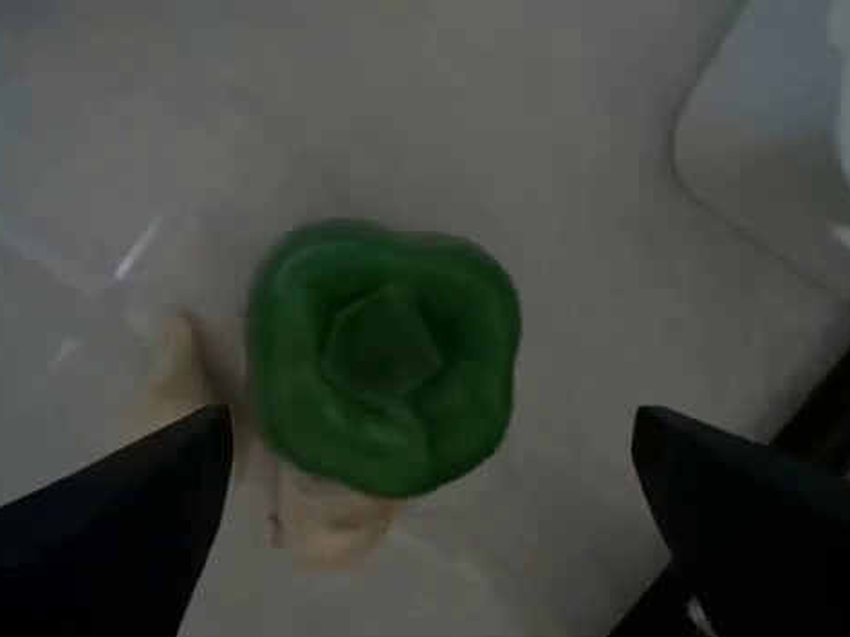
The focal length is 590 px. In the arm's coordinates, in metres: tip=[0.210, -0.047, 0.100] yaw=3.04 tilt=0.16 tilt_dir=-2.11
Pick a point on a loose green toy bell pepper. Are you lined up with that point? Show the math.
Loose green toy bell pepper: at (383, 352)
Going straight down, the gripper lands at: (422, 386)
Gap right in the image ≈ -0.009 m
Gap up in the image ≈ 0.008 m
Image right, in the arm's axes = (cos(yaw), sin(yaw)) = (cos(3.04), sin(3.04)) = (-0.995, 0.101)
Image up, in the arm's axes = (-sin(yaw), cos(yaw)) = (-0.101, -0.995)
Move = gap right · image right + gap up · image up = -0.009 · (-0.995, 0.101) + 0.008 · (-0.101, -0.995) = (0.008, -0.009) m
Target = tip + move = (0.210, -0.047) + (0.008, -0.009) = (0.218, -0.056) m
Distance to move = √(0.008² + (-0.009)²) = 0.012 m
Lined up (within 0.02 m)? 0.012 < 0.02, so yes
